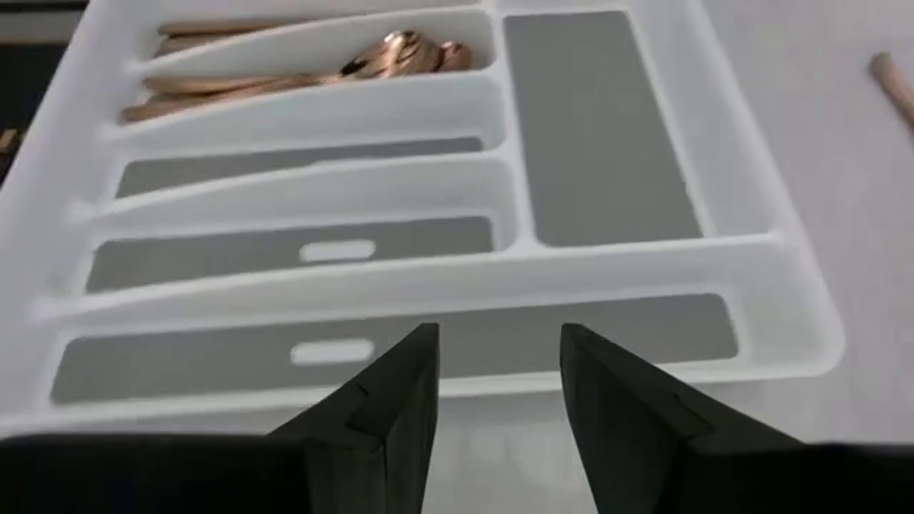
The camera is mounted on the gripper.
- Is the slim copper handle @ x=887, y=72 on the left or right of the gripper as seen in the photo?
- For the slim copper handle @ x=887, y=72, it's right.
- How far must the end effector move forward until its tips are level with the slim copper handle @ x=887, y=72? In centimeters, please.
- Something like 23.6 cm.
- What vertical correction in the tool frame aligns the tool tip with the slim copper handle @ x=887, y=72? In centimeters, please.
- Approximately 6.6 cm up.
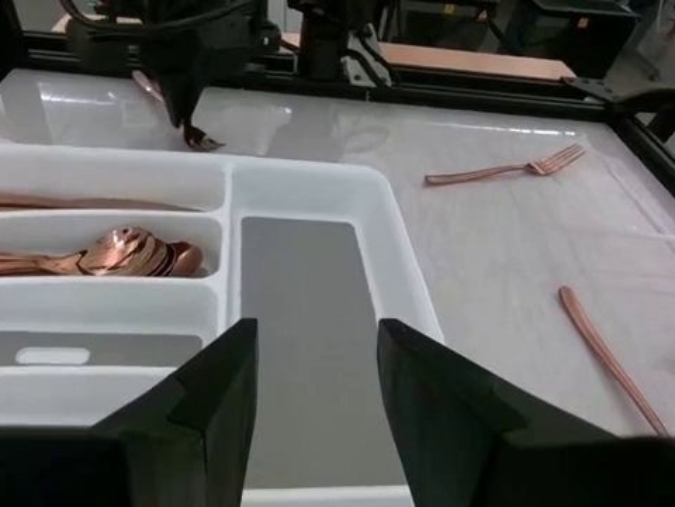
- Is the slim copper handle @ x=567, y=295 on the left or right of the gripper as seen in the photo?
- For the slim copper handle @ x=567, y=295, it's right.
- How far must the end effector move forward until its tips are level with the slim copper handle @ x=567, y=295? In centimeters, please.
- Something like 21.9 cm.
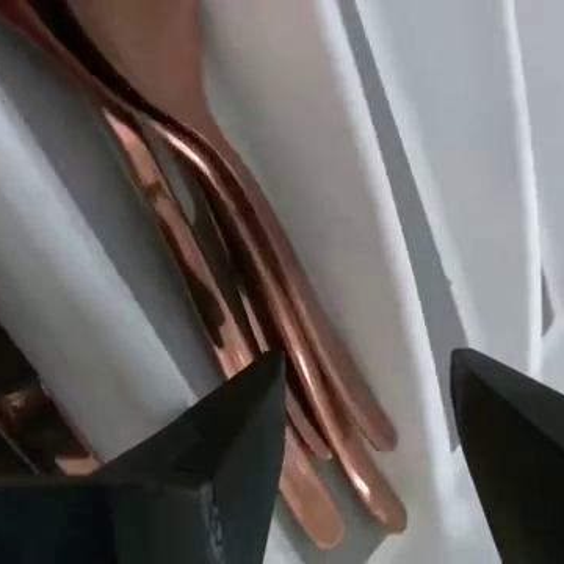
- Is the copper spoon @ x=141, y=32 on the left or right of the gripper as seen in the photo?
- For the copper spoon @ x=141, y=32, it's left.
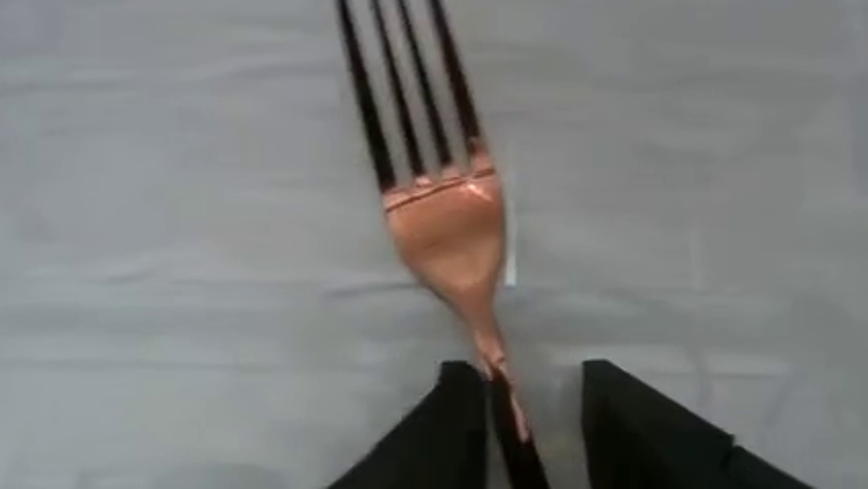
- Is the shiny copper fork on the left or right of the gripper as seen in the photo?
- For the shiny copper fork, it's left.
